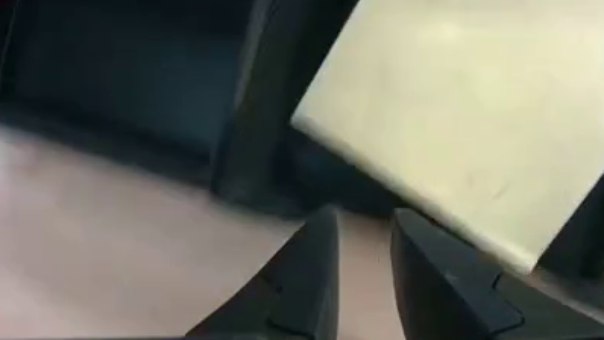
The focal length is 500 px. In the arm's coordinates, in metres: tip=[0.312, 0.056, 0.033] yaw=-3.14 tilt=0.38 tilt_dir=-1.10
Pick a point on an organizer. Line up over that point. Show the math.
Organizer: pixel (149, 56)
Going straight down, the gripper lands at: (388, 202)
Offset right in the picture ≈ -0.080 m
Offset up in the picture ≈ 0.046 m
Picture right, in the arm's axes = (cos(yaw), sin(yaw)) = (cos(-3.14), sin(-3.14)) = (-1.000, -0.002)
Picture up, in the arm's axes = (-sin(yaw), cos(yaw)) = (0.002, -1.000)
Move = offset right × picture right + offset up × picture up = -0.080 × (-1.000, -0.002) + 0.046 × (0.002, -1.000) = (0.080, -0.046) m
Target = tip + move = (0.312, 0.056) + (0.080, -0.046) = (0.392, 0.010) m
Distance to move = √(0.080² + (-0.046)²) = 0.092 m
Lined up before the move (within 0.02 m)? 0.092 ≥ 0.02, so no
